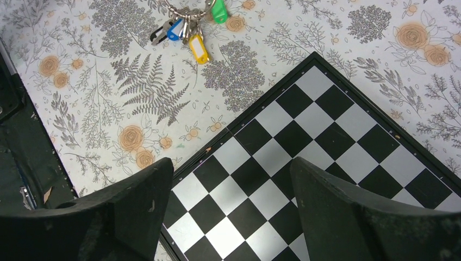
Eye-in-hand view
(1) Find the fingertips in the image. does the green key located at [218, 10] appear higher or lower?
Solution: higher
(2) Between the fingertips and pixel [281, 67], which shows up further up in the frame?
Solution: pixel [281, 67]
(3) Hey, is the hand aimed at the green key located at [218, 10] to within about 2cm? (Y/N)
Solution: N
